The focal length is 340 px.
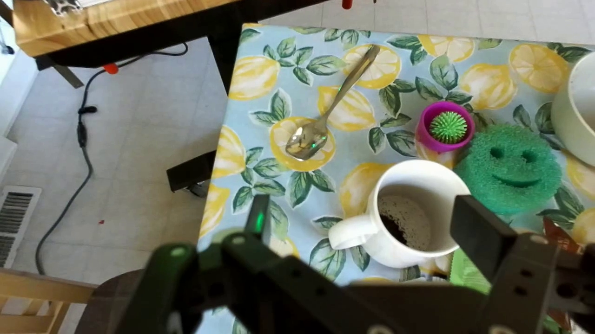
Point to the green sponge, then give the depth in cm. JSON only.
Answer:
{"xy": [516, 173], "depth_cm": 35.7}

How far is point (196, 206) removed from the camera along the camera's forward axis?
1.135 metres

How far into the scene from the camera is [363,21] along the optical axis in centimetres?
150.3

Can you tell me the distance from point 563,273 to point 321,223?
0.887 ft

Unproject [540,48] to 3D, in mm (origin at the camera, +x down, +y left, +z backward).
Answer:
(-163, -332, -466)

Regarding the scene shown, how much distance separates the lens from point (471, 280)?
1.103 ft

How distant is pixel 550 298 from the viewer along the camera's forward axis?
0.084m

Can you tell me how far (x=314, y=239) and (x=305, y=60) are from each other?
0.793ft

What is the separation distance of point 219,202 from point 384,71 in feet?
0.894

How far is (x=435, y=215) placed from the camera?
348 mm

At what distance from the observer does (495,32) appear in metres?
1.456

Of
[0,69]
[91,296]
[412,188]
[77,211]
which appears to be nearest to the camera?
[412,188]

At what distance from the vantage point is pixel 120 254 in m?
1.083

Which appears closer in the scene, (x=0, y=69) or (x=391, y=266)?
(x=391, y=266)

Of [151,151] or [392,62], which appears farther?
[151,151]

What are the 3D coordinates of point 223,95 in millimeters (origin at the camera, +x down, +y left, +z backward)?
(-273, 285, -1291)

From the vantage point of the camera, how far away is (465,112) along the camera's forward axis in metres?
0.390

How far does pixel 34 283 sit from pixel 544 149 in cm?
69.7
